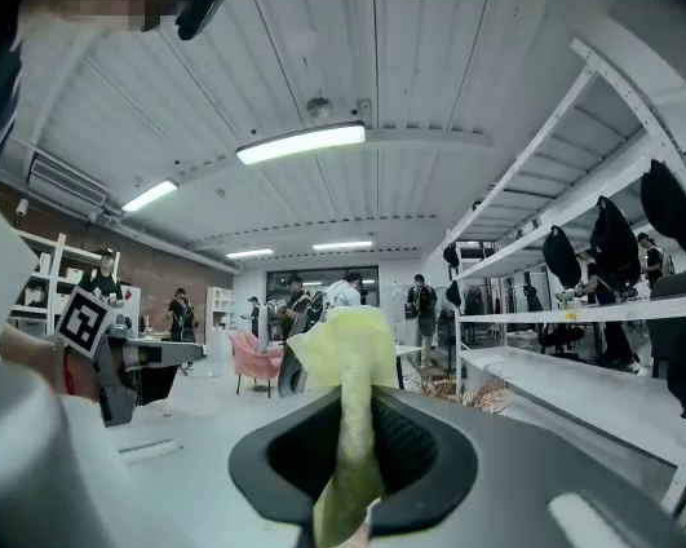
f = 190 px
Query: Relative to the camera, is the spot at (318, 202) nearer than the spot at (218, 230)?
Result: yes
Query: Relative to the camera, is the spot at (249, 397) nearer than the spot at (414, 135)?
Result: no
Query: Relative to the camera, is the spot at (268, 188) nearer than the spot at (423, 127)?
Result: no
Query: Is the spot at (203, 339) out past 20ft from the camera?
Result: no
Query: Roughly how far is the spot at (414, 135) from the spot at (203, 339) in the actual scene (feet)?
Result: 19.1ft
